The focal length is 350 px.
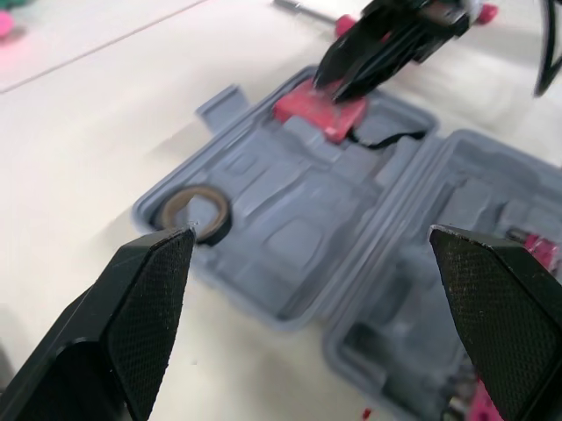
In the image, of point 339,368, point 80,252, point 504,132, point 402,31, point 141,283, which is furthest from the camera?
point 504,132

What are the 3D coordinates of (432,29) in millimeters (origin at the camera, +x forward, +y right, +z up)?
(230, 101, 121)

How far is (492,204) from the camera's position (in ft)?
0.73

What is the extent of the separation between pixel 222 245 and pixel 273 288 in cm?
4.0

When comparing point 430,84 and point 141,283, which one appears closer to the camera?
point 141,283

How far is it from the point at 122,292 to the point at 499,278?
0.244 ft

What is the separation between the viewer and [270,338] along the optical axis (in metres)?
0.17

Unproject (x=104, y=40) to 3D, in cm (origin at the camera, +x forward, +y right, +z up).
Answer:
(34.0, -17.6, 16.7)

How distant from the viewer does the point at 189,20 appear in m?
0.37

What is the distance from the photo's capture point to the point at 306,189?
0.23 m

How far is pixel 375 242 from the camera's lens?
0.633 ft

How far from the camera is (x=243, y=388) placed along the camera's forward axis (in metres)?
0.16

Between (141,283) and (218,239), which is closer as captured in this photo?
(141,283)

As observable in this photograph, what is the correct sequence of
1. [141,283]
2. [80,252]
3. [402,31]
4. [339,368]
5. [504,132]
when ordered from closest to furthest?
[141,283] < [339,368] < [80,252] < [402,31] < [504,132]

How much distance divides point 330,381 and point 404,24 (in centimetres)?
23.0

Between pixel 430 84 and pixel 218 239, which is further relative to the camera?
pixel 430 84

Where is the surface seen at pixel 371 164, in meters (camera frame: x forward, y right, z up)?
(0.240, 0.063, 0.031)

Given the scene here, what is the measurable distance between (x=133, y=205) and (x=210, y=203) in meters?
0.04

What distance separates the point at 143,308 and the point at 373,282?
139 mm

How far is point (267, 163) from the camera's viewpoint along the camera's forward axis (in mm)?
238

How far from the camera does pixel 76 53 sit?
325mm

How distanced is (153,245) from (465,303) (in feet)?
0.25

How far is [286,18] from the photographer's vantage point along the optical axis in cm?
37.5
